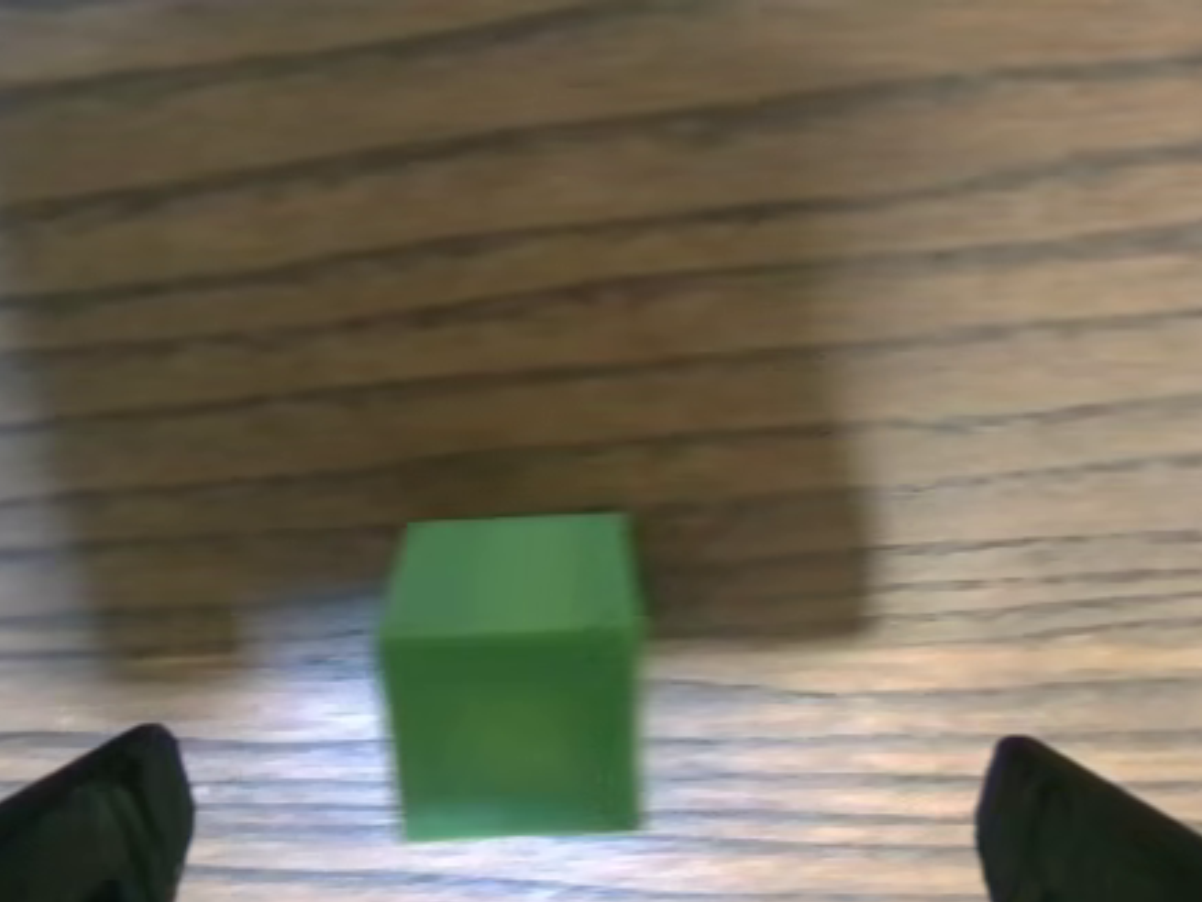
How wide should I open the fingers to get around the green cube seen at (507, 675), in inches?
approx. 1.0 in
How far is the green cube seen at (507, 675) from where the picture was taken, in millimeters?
approx. 90 mm
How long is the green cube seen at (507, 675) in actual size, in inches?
approx. 1.4 in
